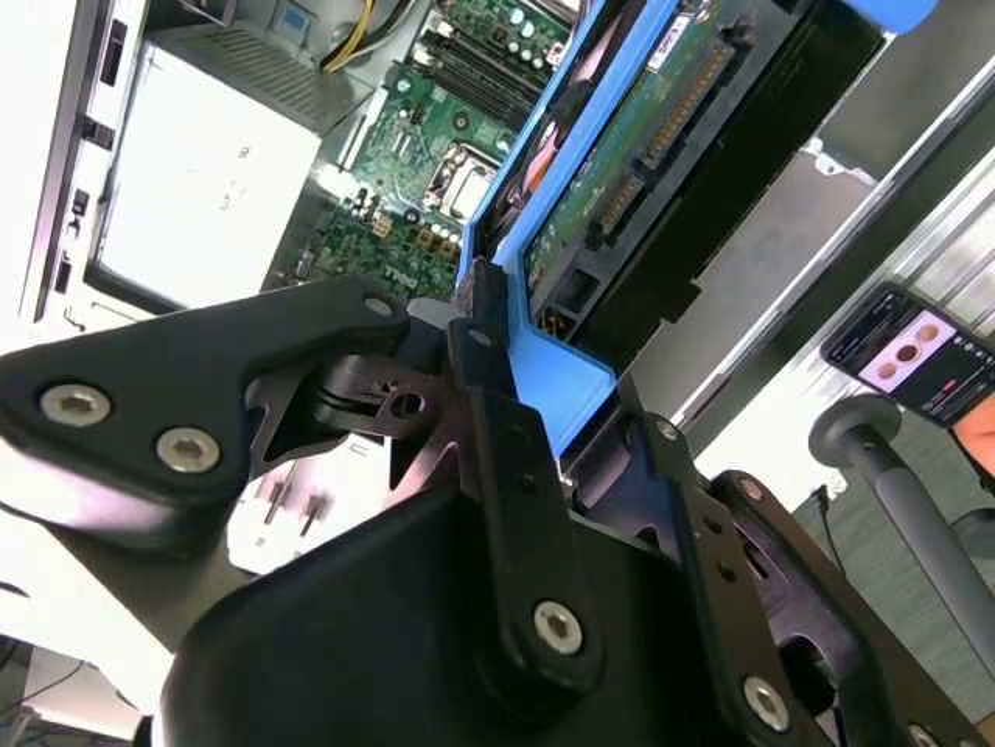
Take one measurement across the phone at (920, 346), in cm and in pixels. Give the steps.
True size ≈ 8.1 cm
Opposite edges: (889, 397), (942, 313)
Apparent size = √((942 - 889)² + (397 - 313)²) = 99 px
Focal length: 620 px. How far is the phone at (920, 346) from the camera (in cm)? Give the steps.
Distance = focal length × true size / apparent size = 620 × 8.1 / 99 = 50.7 cm
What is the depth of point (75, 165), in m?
0.27
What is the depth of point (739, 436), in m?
0.57
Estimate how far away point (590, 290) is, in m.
0.13
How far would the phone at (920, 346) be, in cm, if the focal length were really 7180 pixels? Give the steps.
Distance = focal length × true size / apparent size = 7180 × 8.1 / 99 = 587.5 cm
